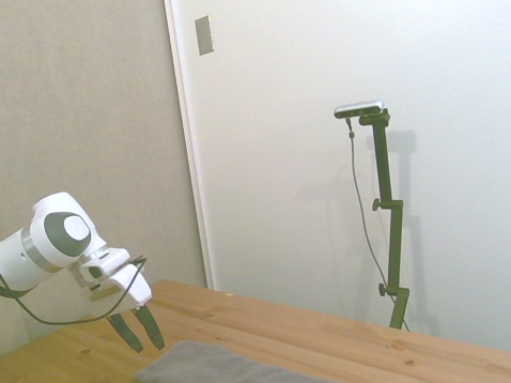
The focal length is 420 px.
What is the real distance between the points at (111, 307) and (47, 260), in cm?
18.2
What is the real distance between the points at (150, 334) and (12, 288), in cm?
25.1
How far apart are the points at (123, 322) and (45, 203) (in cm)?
28.5
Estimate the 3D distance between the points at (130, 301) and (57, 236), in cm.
17.4
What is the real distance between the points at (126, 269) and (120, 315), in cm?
15.4
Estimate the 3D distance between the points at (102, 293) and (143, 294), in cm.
11.5
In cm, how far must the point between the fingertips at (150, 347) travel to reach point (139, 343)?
4.2
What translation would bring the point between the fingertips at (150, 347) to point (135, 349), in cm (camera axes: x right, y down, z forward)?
-3.5, 1.0, 2.2
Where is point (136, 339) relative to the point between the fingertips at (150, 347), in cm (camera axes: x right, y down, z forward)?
-3.4, -0.8, 2.9
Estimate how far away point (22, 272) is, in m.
0.69
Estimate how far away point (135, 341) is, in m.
0.87
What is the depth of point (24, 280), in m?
0.70
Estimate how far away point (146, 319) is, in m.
0.79
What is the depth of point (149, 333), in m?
0.79
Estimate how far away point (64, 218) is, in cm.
69.8
